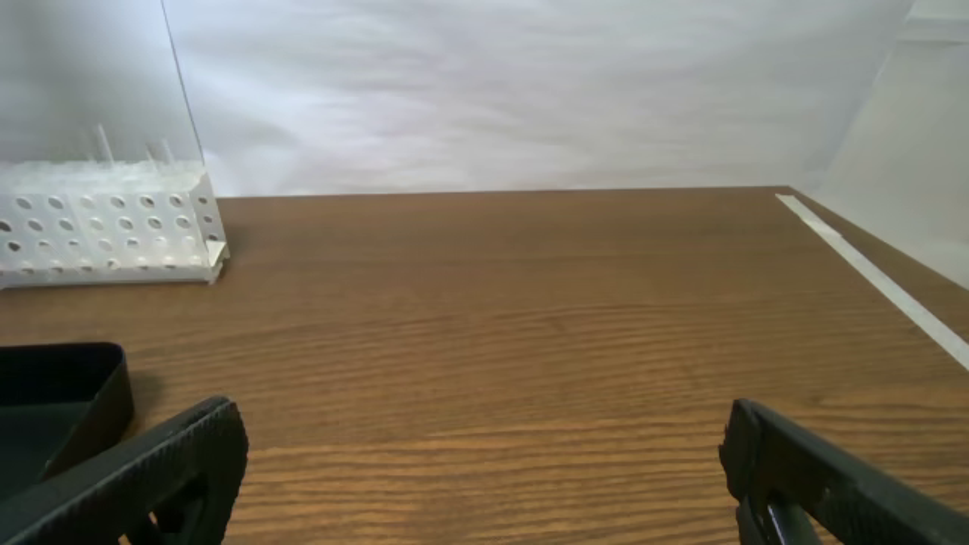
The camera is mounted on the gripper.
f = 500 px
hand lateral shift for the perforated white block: left by 32.7 cm
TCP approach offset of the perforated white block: 27.0 cm
